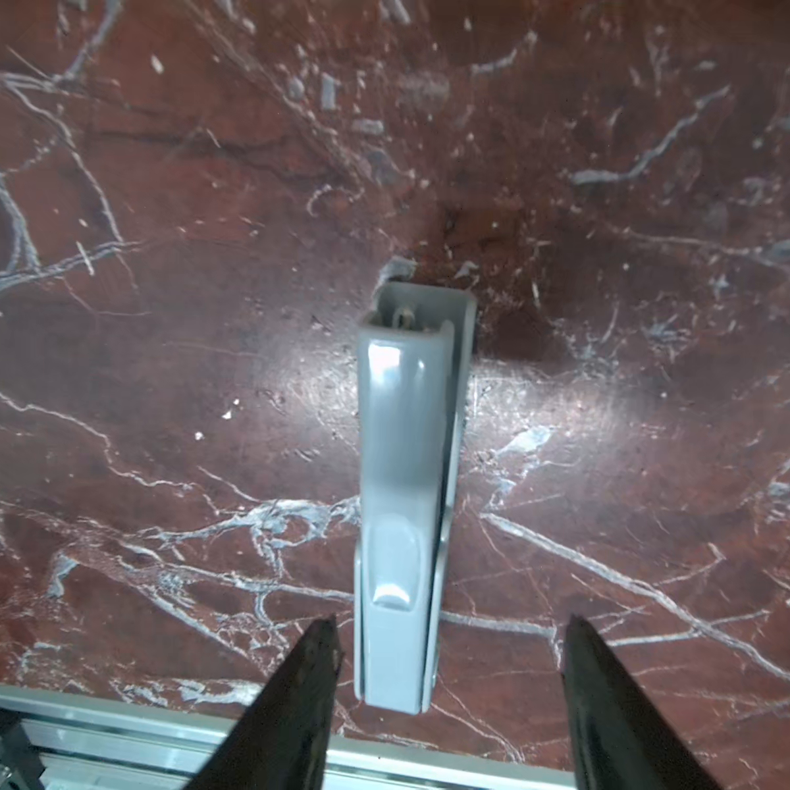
distance from fingertips to the metal rail @ (441, 760) ... 6.8 inches
